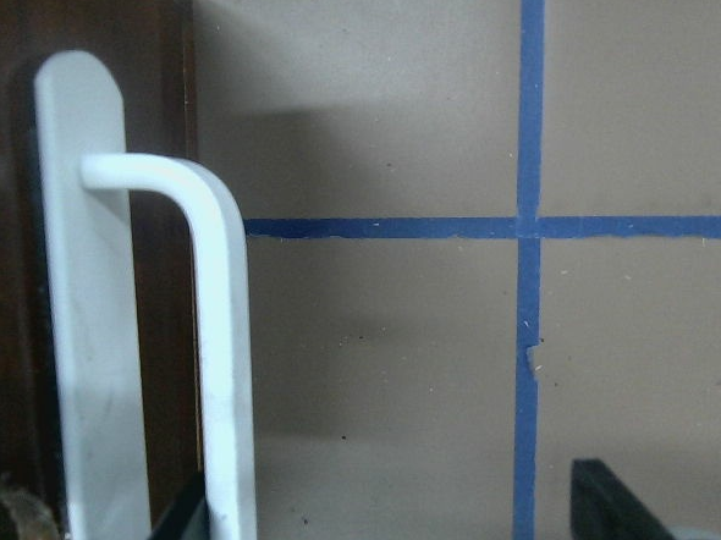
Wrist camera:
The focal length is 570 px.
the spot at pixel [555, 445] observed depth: 26.5 centimeters
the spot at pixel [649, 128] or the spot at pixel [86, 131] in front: The spot at pixel [86, 131]
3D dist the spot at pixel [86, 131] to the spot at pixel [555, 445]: 23.3 centimeters
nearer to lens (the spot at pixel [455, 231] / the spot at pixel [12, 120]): The spot at pixel [12, 120]
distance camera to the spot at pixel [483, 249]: 26.0 centimeters
